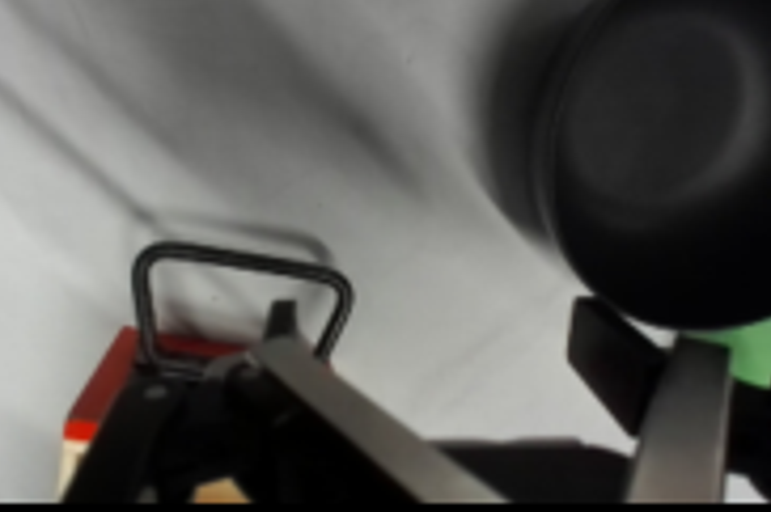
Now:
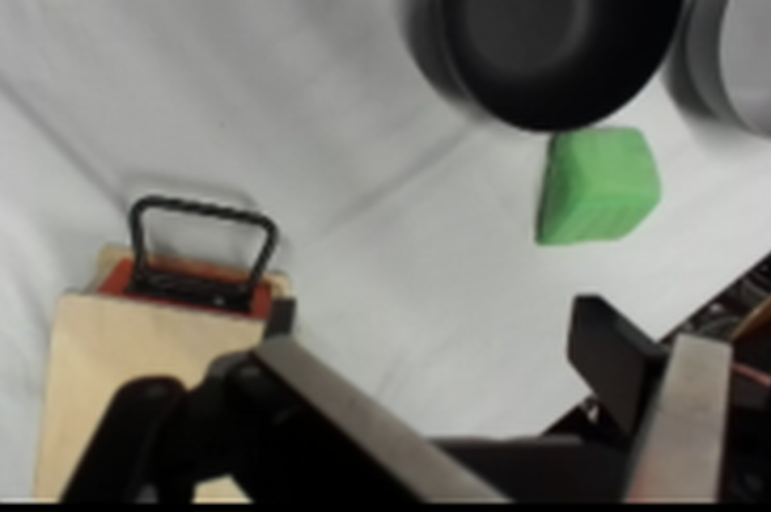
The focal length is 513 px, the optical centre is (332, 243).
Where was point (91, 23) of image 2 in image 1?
[14, 185]
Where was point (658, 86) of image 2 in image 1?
out of view
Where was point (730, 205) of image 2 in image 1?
out of view
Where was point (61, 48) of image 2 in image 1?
out of view
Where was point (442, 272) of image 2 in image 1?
hidden
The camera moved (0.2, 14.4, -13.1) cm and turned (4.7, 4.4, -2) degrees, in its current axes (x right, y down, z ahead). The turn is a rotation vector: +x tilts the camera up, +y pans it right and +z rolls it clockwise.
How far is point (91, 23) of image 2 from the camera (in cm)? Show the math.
Same point in image 1: (14, 185)
Lens distortion: small
Without the rotation = (14, 185) rotated by (-4.7, -4.4, 2) degrees = (-39, 213)
Disparity in y = 213 - 23 = 190 px
Pixels from centre = 213 - 243 = -30 px
Depth = (focal length × move down - pixels from centre × move ahead) / disparity = (513 × 14.4 - (-30) × (-13.1)) / 190 = (7387.2 - 393) / 190 = 6994.2 / 190 = 36.8 cm
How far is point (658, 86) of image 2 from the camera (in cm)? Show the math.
Same point in image 1: out of view, so can't triangulate
Depth ≈ 43.9 cm
